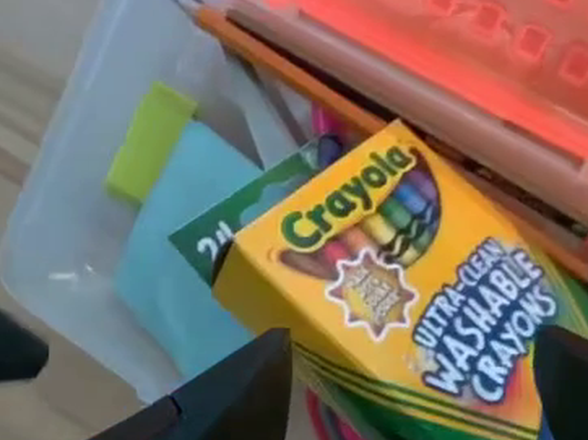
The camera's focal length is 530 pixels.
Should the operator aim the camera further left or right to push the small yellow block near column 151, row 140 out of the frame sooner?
Right.
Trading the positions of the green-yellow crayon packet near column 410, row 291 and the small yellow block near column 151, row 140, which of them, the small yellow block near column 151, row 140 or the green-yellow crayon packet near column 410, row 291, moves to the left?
The green-yellow crayon packet.
